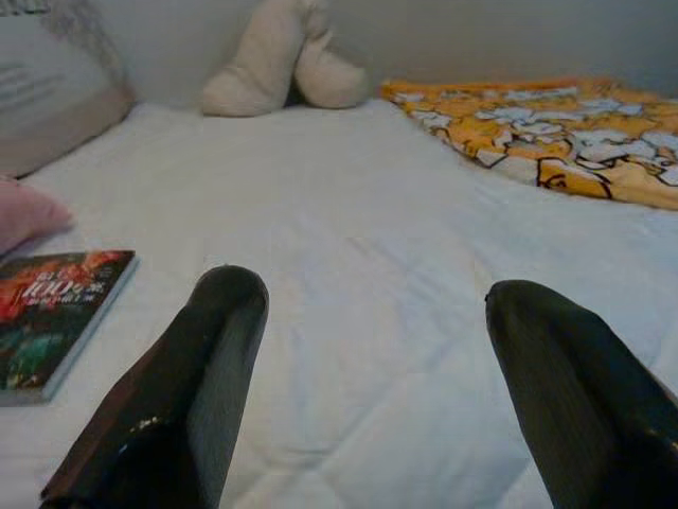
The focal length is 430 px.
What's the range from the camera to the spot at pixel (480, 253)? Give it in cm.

Approx. 48.5 cm.

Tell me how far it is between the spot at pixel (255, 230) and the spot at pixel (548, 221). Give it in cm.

Approx. 37.7 cm.

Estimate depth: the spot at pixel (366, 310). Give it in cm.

Approx. 40.8 cm.

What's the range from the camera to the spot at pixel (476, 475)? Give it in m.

Approx. 0.275 m.

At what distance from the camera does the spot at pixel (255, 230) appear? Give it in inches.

Approx. 21.9 in.

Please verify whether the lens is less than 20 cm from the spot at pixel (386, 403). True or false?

False.

